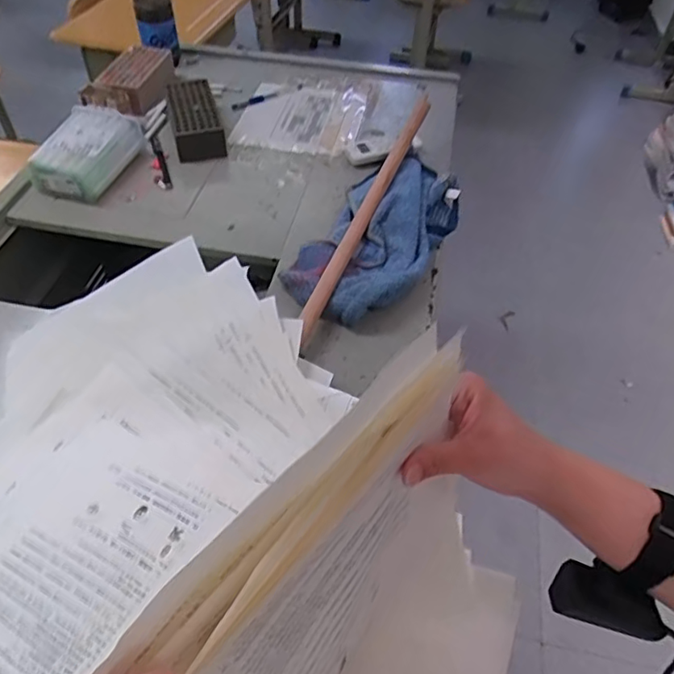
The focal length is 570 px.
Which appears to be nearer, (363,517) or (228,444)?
(363,517)

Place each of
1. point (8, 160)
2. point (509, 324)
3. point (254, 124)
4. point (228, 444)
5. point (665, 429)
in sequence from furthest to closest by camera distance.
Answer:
1. point (509, 324)
2. point (665, 429)
3. point (8, 160)
4. point (254, 124)
5. point (228, 444)

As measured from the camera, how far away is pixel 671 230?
2.378 meters

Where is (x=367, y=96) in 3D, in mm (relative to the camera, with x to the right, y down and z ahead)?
(61, -486, 1152)

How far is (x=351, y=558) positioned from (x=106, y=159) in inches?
30.26

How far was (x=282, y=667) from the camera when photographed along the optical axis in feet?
0.954

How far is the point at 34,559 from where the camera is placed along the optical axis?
19.93 inches

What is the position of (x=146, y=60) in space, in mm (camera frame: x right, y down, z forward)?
(-345, -501, 1032)

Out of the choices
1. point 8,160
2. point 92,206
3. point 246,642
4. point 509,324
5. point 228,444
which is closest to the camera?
point 246,642

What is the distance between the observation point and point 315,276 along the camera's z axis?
712 millimetres

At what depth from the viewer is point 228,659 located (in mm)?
250

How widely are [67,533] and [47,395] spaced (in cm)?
19.2

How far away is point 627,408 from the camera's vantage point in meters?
1.841

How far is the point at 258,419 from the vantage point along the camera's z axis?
589 mm

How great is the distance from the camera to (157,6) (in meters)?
1.123

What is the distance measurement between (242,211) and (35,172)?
1.041ft

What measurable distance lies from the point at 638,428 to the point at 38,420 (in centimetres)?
174.5

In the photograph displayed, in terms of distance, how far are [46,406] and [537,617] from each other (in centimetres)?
112.8

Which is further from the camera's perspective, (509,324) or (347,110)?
(509,324)

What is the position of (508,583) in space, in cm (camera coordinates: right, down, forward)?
(14.4, 20.8, 48.1)

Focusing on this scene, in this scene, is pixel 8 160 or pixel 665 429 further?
pixel 665 429

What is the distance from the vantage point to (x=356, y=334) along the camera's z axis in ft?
2.283

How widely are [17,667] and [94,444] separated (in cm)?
22.0
